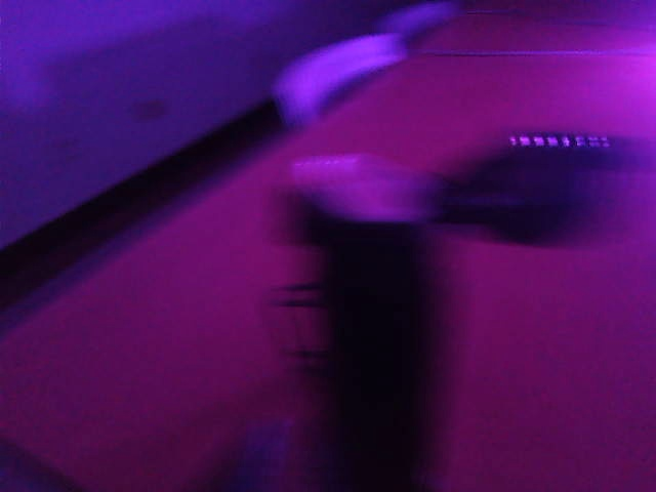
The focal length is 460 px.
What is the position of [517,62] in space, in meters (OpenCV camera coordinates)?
(0.453, -0.451, 1.159)

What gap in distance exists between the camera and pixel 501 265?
484mm

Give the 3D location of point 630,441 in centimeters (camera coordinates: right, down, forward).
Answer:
(20.0, 13.3, 31.4)

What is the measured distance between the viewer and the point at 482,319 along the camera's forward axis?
0.422 meters

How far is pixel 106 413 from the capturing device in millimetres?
359

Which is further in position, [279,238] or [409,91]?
[409,91]

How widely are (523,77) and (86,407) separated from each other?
3.454 feet

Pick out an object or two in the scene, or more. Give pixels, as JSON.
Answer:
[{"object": "thermos", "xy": [374, 338]}]

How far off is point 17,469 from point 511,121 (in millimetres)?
829

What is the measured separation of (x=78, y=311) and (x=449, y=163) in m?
0.525

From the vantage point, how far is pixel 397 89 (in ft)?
3.407

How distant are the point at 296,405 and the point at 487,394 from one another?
14.4 centimetres

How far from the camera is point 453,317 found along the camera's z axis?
42.5 centimetres

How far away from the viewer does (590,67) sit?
1082mm

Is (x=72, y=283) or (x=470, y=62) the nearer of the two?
(x=72, y=283)

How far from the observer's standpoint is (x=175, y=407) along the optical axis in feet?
1.180

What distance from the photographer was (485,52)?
124.9 centimetres

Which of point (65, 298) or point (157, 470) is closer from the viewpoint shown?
point (157, 470)
